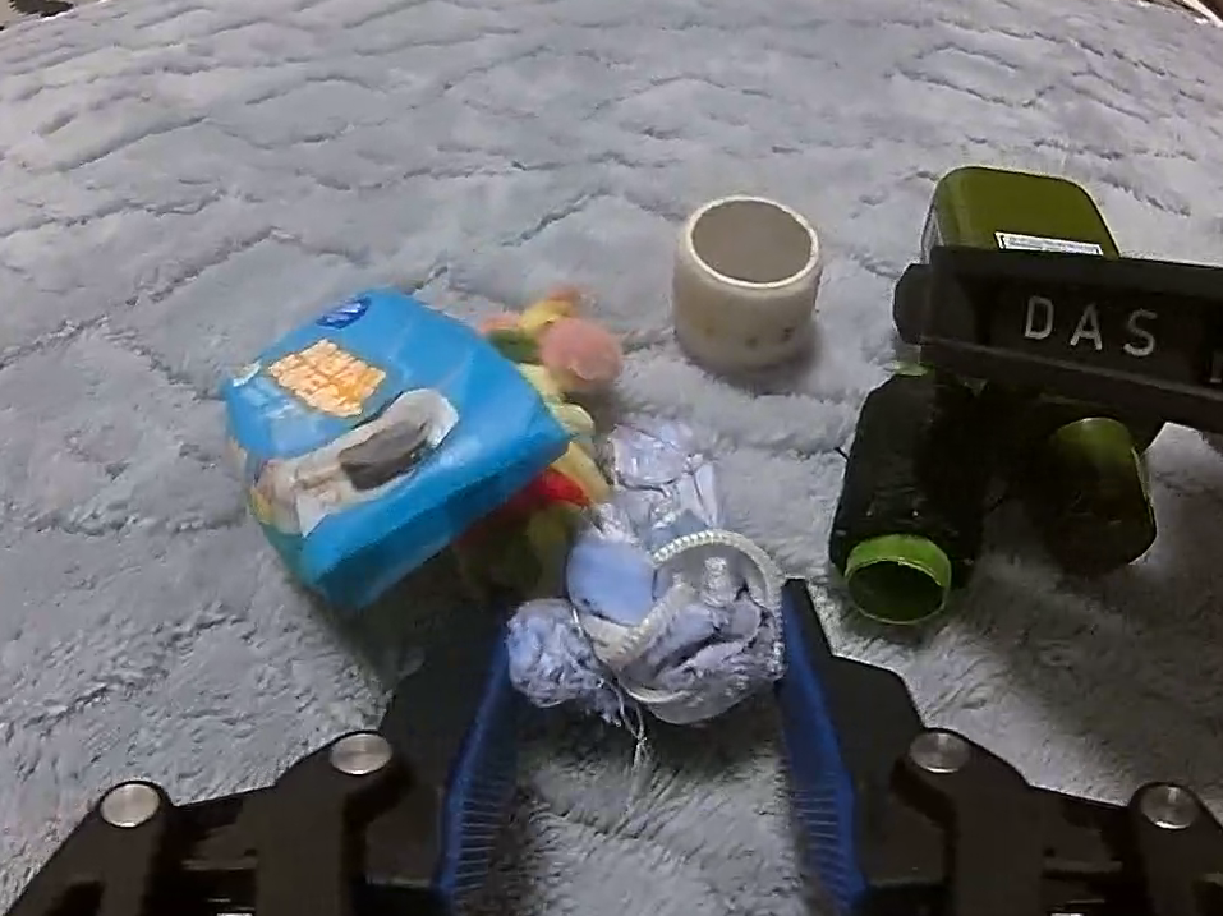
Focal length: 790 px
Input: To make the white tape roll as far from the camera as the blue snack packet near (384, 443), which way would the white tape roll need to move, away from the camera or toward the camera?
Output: toward the camera
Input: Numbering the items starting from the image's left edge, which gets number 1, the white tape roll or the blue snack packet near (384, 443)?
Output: the blue snack packet
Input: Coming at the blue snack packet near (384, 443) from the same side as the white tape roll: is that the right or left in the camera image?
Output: right
